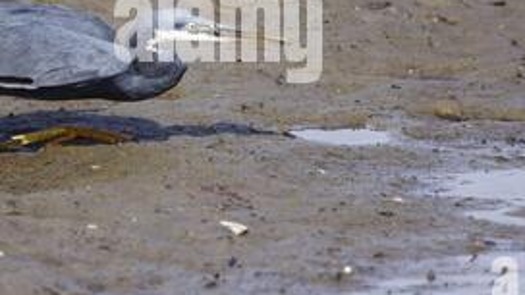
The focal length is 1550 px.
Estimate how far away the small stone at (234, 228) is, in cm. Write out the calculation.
Edges: (219, 223), (247, 232)
True size ≈ 13.5 cm
Size in the image = sqrt((247 - 219)^2 + (232 - 223)^2) = 29 px
Depth = focal length * true size / size in the image = 1550 * 13.5 / 29 = 721.6 cm
